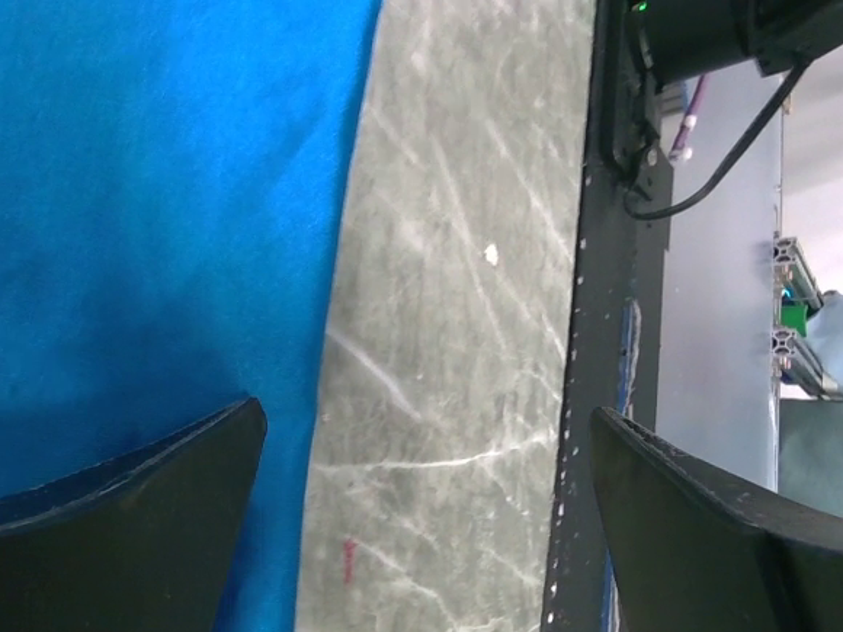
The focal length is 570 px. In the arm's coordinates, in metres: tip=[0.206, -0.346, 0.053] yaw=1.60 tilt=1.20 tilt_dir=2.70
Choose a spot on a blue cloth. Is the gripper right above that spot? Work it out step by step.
Blue cloth: at (167, 138)
Going straight down, the gripper lands at: (324, 417)
Gap right in the image ≈ -0.055 m
Gap up in the image ≈ 0.068 m
Image right, in the arm's axes = (cos(yaw), sin(yaw)) = (cos(1.60), sin(1.60)) = (-0.029, 1.000)
Image up, in the arm's axes = (-sin(yaw), cos(yaw)) = (-1.000, -0.029)
Move = gap right × image right + gap up × image up = -0.055 × (-0.029, 1.000) + 0.068 × (-1.000, -0.029) = (-0.066, -0.057) m
New position = tip + move = (0.206, -0.346) + (-0.066, -0.057) = (0.140, -0.403) m
Distance to move = √((-0.066)² + (-0.057)²) = 0.087 m
Lined up (within 0.02 m)? 0.087 ≥ 0.02, so no
